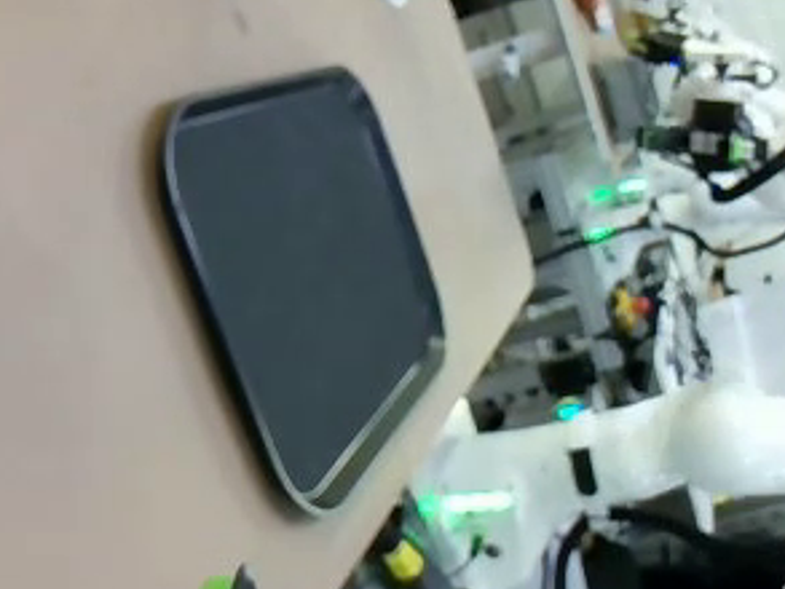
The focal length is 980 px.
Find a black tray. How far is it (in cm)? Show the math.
Pixel: (285, 207)
Opposite edges: (244, 90), (374, 456)
Apparent size = √((374 - 244)² + (456 - 90)²) = 388 px
True size ≈ 26.1 cm
Distance = focal length × true size / apparent size = 980 × 26.1 / 388 = 65.9 cm
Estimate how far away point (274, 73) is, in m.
0.683
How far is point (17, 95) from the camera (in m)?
0.418
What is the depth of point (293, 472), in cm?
56.2
